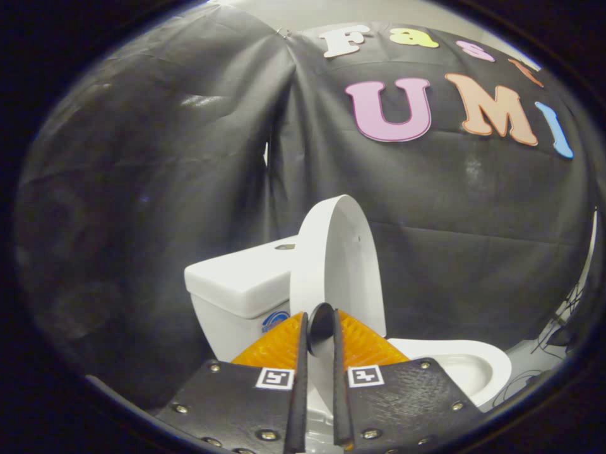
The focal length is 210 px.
<question>Which is closer to where the photo was taken from, point <268, 283> or point <320, 112>?</question>
<answer>That would be point <268, 283>.</answer>
<question>Guess how far point <428, 234> is from the lens. I need it in centimeters.</question>
<answer>Roughly 59.4 centimeters.</answer>
<question>Can you tell how far point <201, 218> is from the camera (centimeters)?</question>
<answer>49.1 centimeters, roughly.</answer>
<question>Distance of point <277, 311> from the lens (centimeters)?</question>
<answer>Close to 19.4 centimeters.</answer>
<question>What is the depth value of point <262, 320> (centimeters)?</question>
<answer>The camera is 17.5 centimeters from point <262, 320>.</answer>
